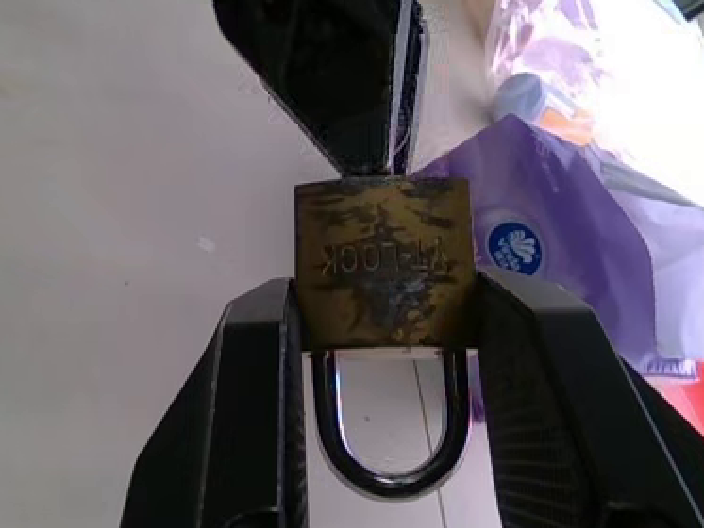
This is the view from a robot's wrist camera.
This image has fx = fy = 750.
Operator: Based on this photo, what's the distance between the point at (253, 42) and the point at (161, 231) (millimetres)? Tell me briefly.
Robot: 134 millimetres
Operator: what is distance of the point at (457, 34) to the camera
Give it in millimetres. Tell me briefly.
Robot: Close to 420 millimetres.
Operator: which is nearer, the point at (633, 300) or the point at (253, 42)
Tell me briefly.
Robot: Should be the point at (253, 42).
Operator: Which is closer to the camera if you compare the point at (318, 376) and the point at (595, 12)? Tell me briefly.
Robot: Looks like the point at (318, 376).
